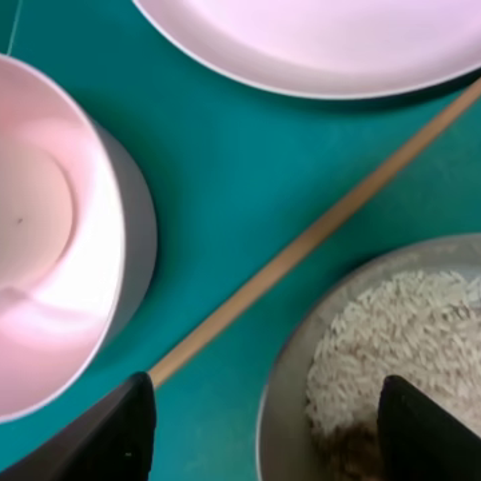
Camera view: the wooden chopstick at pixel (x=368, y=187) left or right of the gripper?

Right

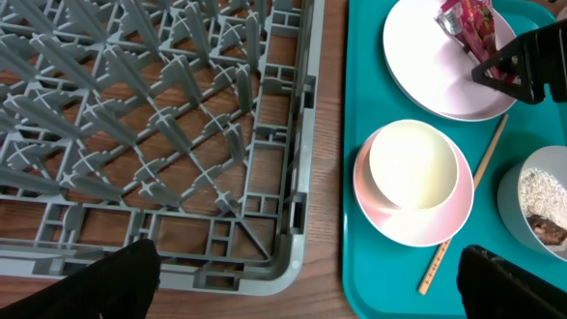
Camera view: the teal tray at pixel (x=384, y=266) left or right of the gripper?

Right

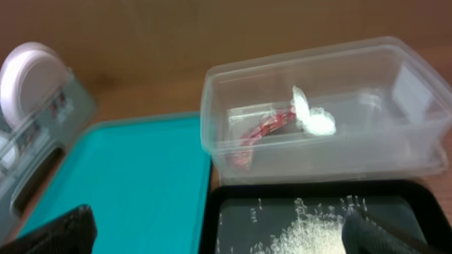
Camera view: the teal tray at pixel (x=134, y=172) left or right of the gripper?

Left

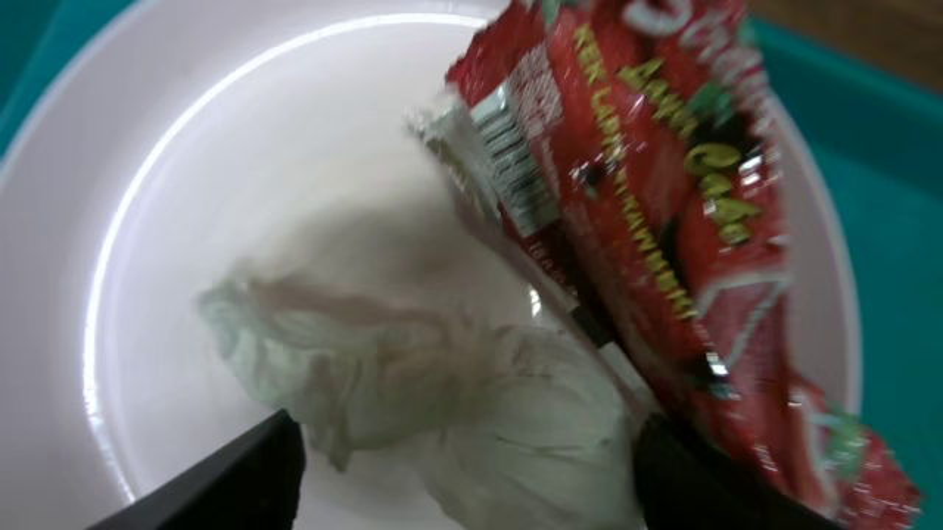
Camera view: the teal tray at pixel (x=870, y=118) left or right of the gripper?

Right

